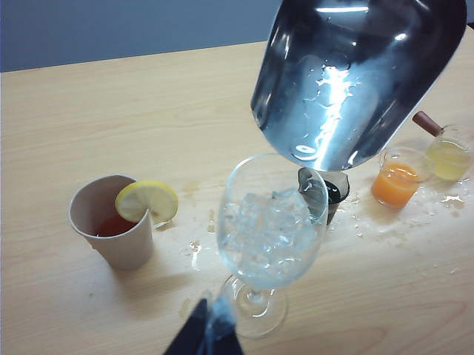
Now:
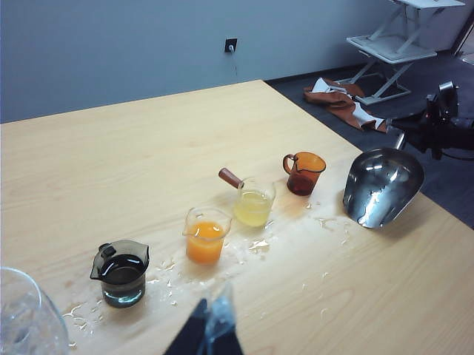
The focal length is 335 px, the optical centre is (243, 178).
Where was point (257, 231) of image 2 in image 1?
[448, 186]
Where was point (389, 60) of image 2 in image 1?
out of view
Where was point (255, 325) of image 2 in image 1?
[446, 277]
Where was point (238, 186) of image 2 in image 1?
[436, 133]
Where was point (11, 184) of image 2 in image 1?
[215, 103]
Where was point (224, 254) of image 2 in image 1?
[412, 201]
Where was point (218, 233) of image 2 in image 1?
[412, 177]
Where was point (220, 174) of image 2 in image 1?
[415, 118]
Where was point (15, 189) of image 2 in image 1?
[219, 108]
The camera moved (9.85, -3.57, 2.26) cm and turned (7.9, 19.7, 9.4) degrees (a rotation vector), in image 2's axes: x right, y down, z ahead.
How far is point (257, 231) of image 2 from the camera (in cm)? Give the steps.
In image 1: (448, 186)
Lens distortion: small
Corrected for the turn = (448, 186) rotated by (-7.9, -19.7, -9.4) degrees = (316, 208)
Shift in x = 316 − 257 = 59 px
Pixels from centre = 316 − 243 = 73 px
Depth = (focal length × move right − pixels from centre × move ahead) ÷ shift = (335 × 9.85 − 73 × 2.26) ÷ 59 = (3299.75 − 164.98) ÷ 59 = 3134.77 ÷ 59 = 53.1 cm
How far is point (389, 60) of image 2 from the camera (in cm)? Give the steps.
In image 1: out of view, so can't triangulate
Depth ≈ 266.5 cm
